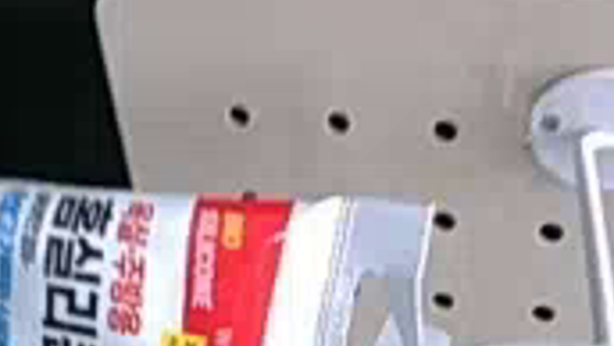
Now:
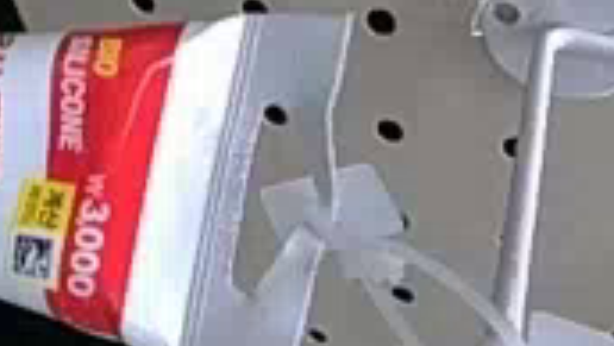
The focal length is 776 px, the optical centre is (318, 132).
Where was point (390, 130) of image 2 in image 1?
[444, 221]
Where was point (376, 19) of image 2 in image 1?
[442, 130]
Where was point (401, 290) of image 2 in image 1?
out of view
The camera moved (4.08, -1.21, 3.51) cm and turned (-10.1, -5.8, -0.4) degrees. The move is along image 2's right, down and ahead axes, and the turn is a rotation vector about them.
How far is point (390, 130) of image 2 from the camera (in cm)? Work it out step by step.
Same point in image 1: (444, 221)
Lens distortion: small
Corrected for the turn = (444, 221) rotated by (10.1, 5.8, 0.4) degrees = (525, 85)
Shift in x = 525 - 390 = 135 px
Pixels from centre = 525 - 318 = 207 px
Depth = (focal length × move right - pixels from centre × move ahead) / shift = (776 × 4.08 - 207 × 3.51) / 135 = (3166.08 - 726.57) / 135 = 2439.51 / 135 = 18.1 cm
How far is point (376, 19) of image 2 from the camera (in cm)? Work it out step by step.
Same point in image 1: (442, 130)
Lens distortion: small
Corrected for the turn = (442, 130) rotated by (10.1, 5.8, 0.4) degrees = (528, -9)
Shift in x = 528 - 376 = 152 px
Pixels from centre = 528 - 318 = 210 px
Depth = (focal length × move right - pixels from centre × move ahead) / shift = (776 × 4.08 - 210 × 3.51) / 152 = (3166.08 - 737.1) / 152 = 2428.98 / 152 = 16.0 cm
